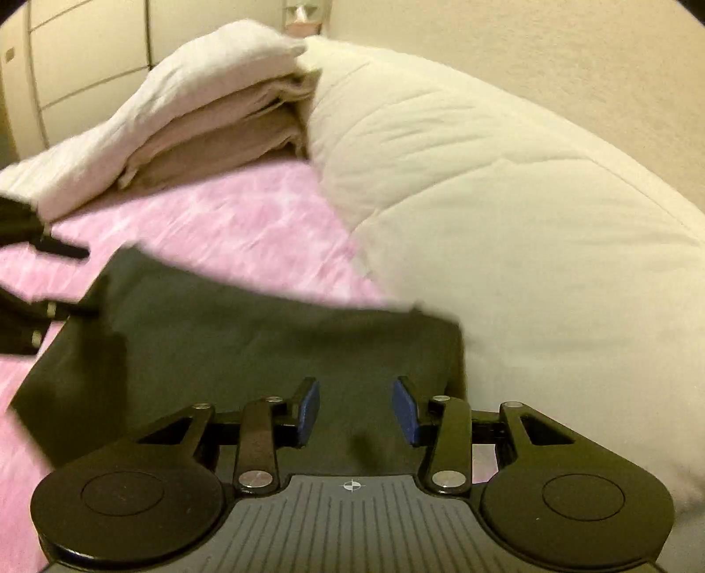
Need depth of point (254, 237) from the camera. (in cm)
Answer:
57.9 cm
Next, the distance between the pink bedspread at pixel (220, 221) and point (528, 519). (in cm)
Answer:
67.5 cm
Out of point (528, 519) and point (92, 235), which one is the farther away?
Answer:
point (92, 235)
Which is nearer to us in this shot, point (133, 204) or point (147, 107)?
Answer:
point (147, 107)
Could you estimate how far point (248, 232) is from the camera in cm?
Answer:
58.9 cm
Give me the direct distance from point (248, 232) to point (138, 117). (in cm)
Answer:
39.1 cm
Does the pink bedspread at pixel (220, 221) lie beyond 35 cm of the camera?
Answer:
yes
